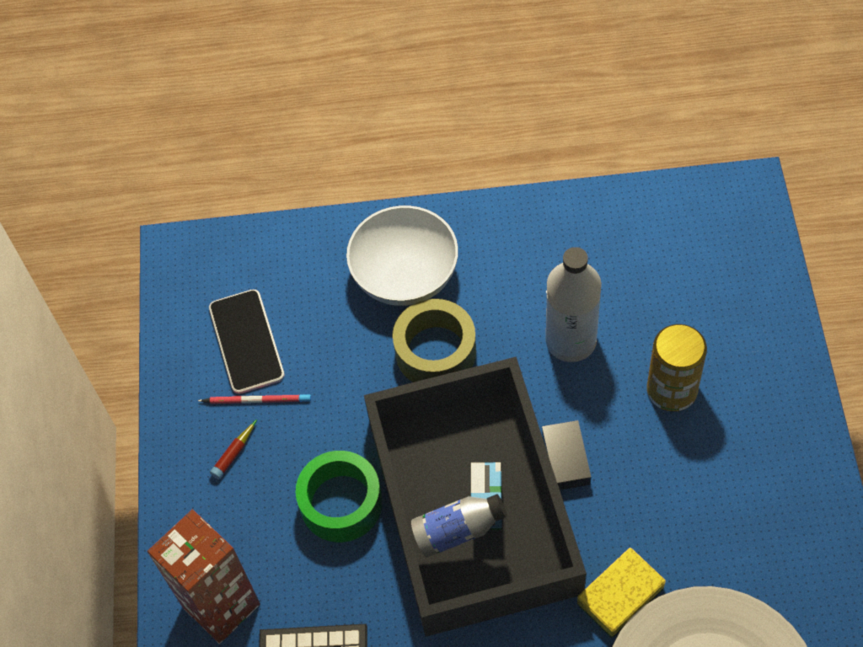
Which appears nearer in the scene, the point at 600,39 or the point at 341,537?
the point at 341,537

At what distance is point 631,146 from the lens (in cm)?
291.6

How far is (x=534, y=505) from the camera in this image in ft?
6.107

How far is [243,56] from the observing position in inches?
121.41

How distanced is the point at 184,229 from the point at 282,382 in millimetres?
291

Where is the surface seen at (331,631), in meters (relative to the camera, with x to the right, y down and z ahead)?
(-0.120, 0.371, 1.786)

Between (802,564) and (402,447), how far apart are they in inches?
20.40

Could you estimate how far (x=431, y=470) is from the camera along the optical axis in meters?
1.893

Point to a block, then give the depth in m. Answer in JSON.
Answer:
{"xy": [567, 454], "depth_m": 1.869}

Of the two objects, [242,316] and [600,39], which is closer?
[242,316]

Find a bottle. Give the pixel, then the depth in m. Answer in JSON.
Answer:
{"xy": [456, 523], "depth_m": 1.754}

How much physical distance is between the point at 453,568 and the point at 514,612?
93mm

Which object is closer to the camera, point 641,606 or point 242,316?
point 641,606

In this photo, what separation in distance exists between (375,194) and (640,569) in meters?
1.288

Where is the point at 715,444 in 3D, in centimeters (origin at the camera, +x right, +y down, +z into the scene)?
(36.2, 15.4, 189.2)

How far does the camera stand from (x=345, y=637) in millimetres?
1778

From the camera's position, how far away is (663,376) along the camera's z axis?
72.54 inches

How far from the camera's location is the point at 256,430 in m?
1.939

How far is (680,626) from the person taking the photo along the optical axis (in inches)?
69.69
